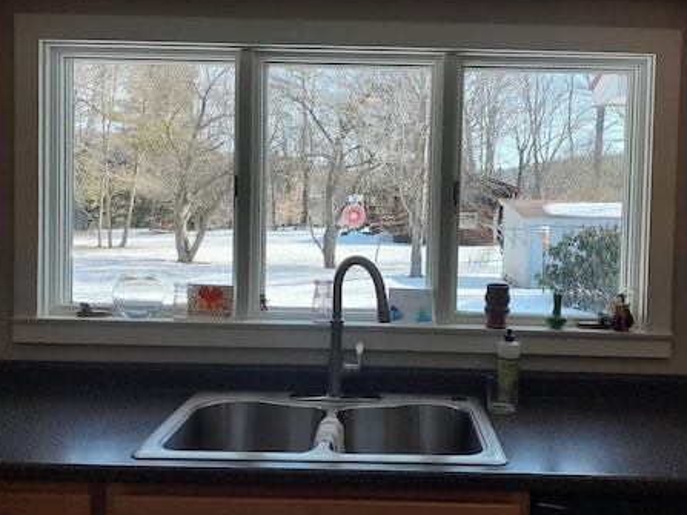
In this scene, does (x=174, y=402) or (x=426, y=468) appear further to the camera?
(x=174, y=402)

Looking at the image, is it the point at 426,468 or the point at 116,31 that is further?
the point at 116,31

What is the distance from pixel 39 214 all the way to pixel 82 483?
0.94m

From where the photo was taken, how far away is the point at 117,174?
2137mm

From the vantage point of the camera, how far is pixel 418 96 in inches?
80.4

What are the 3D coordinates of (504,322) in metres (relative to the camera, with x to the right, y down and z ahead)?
(0.50, 0.20, 1.99)

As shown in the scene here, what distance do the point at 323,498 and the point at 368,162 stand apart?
1.06 m

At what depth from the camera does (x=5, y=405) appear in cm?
187

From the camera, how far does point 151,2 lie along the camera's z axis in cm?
198

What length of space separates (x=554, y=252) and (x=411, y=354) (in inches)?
22.3

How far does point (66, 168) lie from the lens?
2.13 meters

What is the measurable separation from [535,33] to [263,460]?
1.42m

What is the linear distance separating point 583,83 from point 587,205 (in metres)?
0.39

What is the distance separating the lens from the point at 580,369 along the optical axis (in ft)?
6.47

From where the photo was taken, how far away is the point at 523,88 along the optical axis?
2023 mm

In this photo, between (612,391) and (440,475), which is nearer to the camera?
(440,475)

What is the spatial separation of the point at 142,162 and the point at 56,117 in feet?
0.96

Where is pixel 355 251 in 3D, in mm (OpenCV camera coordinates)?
(42, -21, 2119)

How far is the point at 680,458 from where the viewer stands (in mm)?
1461

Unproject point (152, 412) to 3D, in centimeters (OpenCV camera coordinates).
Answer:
(-51, 42, 181)

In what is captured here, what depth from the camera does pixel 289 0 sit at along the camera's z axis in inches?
76.6
